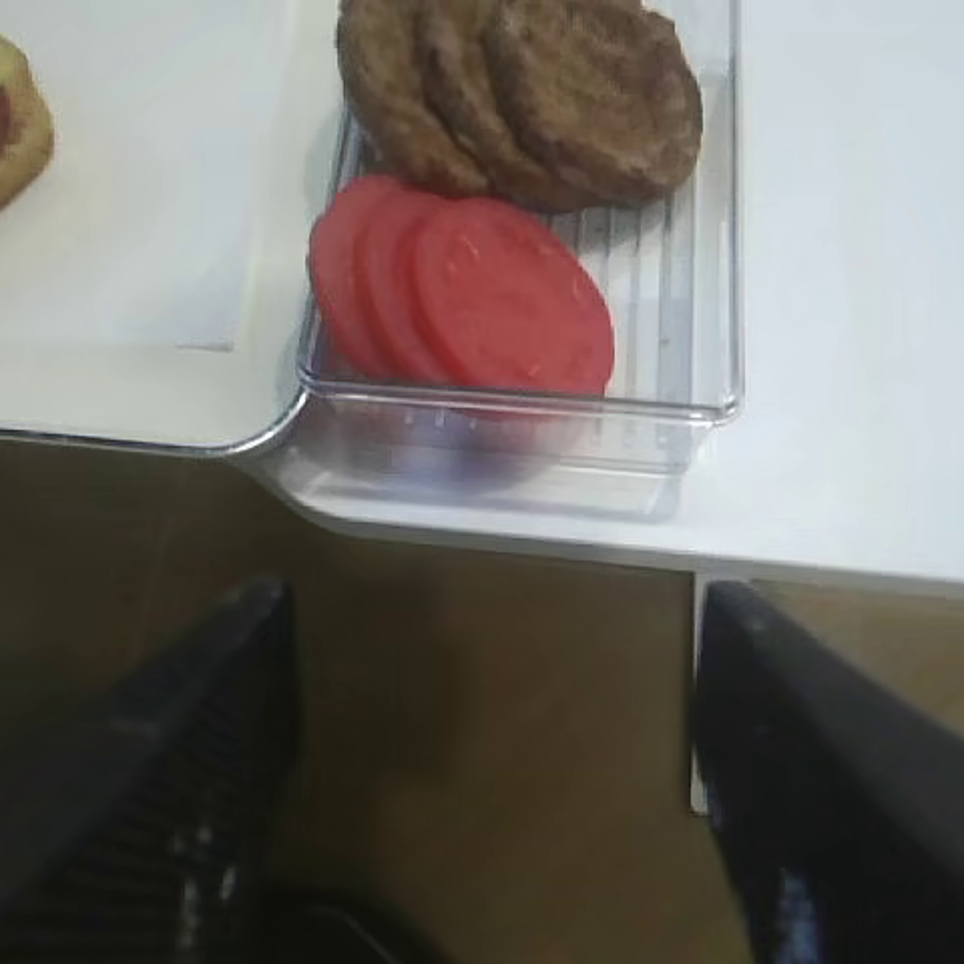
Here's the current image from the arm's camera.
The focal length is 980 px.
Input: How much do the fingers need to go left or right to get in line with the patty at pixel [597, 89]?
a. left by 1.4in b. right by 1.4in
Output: b
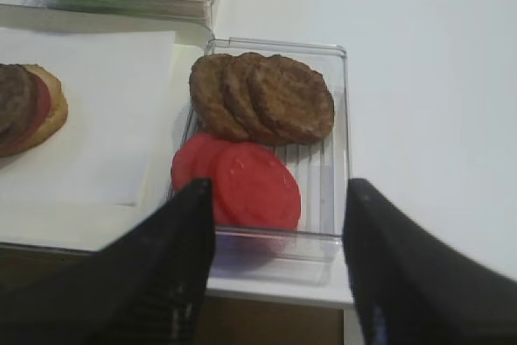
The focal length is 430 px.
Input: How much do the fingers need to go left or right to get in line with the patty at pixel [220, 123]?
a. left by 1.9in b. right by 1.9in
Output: a
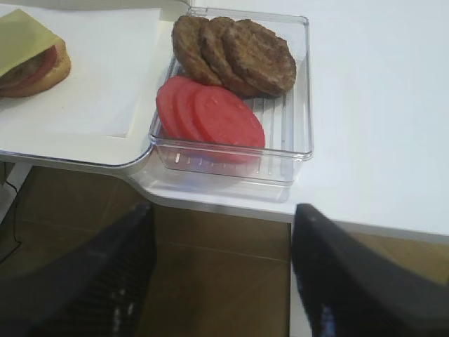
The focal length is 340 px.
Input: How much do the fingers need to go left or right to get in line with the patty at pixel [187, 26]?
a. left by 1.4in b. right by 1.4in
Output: a
